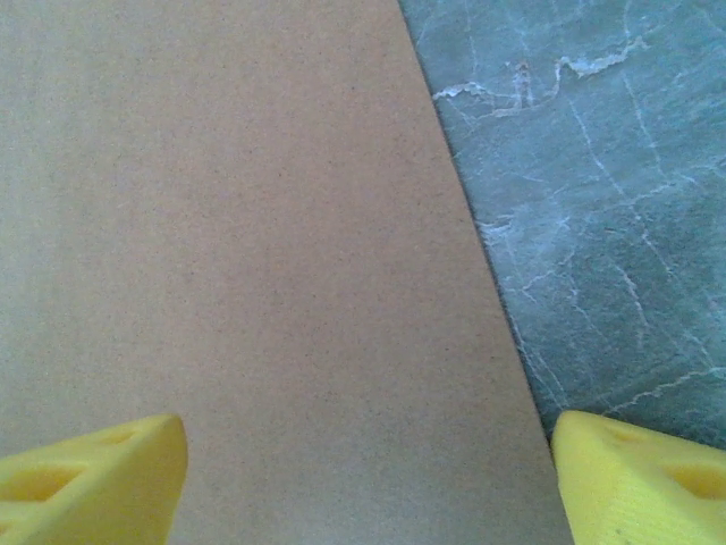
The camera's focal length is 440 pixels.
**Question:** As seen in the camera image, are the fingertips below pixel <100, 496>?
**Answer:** no

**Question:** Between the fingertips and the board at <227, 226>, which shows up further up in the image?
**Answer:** the board at <227, 226>

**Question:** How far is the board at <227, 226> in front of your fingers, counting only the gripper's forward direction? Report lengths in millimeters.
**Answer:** 60 mm

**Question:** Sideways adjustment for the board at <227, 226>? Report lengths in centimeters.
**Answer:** 4.4 cm left

